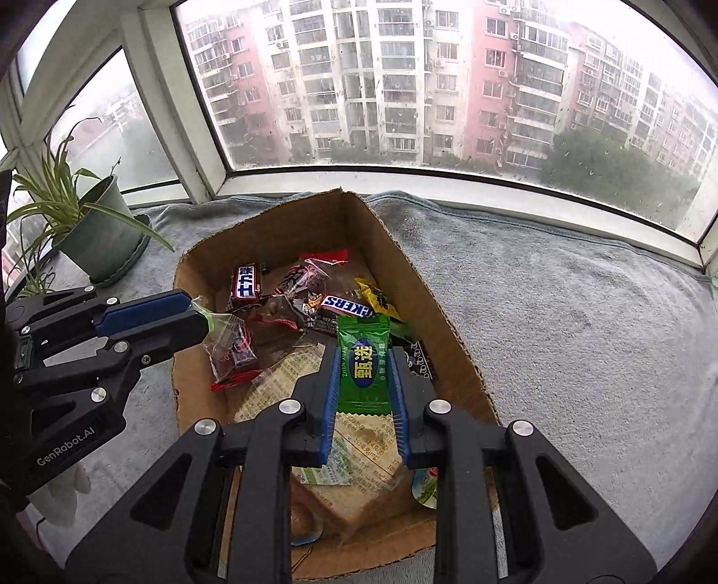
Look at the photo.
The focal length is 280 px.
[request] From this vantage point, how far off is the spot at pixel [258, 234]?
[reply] ~23.4 cm
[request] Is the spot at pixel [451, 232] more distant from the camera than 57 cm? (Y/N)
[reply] N
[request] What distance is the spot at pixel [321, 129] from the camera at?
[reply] ~28.8 cm
